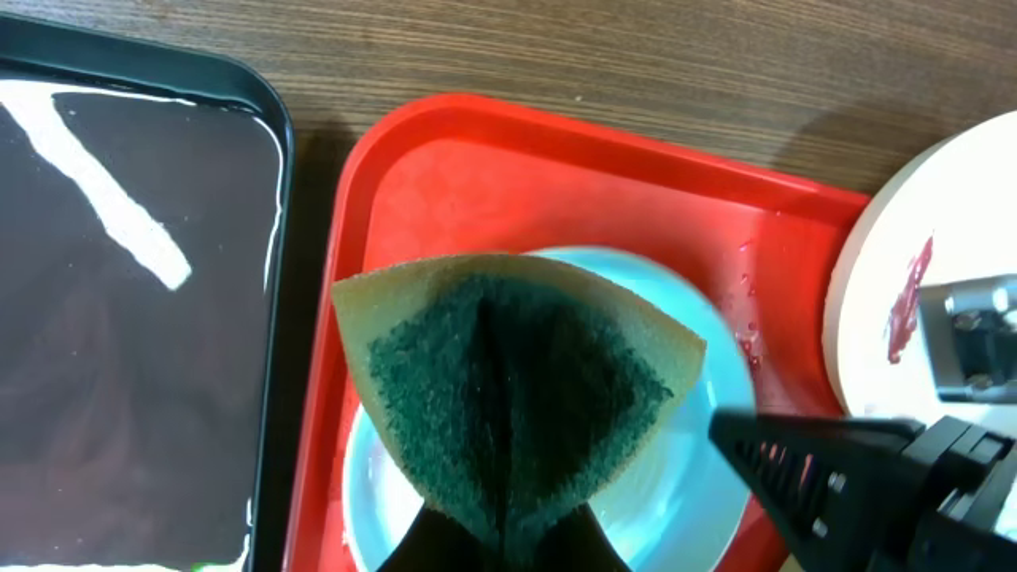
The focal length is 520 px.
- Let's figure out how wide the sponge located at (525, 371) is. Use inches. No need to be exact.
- The sponge located at (525, 371): about 2 inches.
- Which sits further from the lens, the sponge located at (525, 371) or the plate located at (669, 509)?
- The plate is more distant.
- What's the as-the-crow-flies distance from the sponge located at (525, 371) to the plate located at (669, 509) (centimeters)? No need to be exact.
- My estimate is 22 centimeters.
